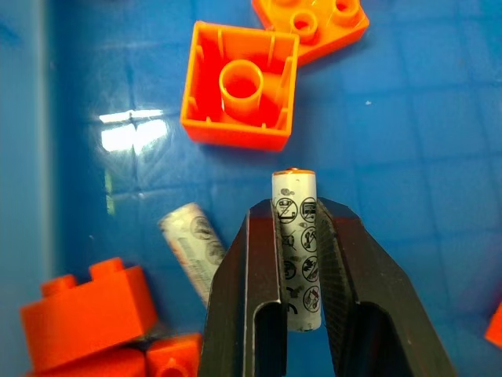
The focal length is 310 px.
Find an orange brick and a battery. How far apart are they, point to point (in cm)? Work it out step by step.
Orange brick: pixel (82, 320), depth ~ 8.6 cm
Battery: pixel (293, 184), depth ~ 9.8 cm
Offset in the image plane ~ 7.2 cm
Depth offset = 9.8 - 8.6 = 1.2 cm
Distance = sqrt(offset in the image plane**2 + depth offset**2) = sqrt(7.2**2 + 1.2**2) = 7.3 cm
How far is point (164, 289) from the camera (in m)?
0.107
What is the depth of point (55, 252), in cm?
10.7
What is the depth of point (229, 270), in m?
0.070
